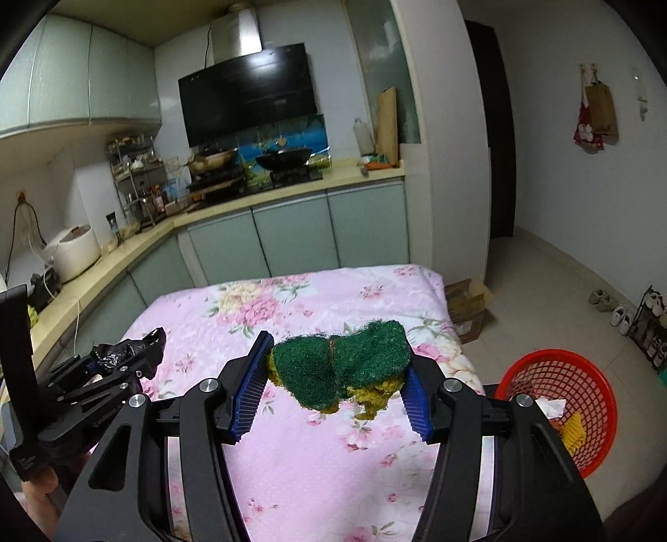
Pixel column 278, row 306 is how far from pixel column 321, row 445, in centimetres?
27.6
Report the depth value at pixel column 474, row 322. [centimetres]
106.0
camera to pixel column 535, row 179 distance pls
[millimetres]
1557
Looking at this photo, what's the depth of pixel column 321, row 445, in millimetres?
228
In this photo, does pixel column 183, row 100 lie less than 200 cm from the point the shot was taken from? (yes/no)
yes
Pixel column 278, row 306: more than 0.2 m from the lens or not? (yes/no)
yes
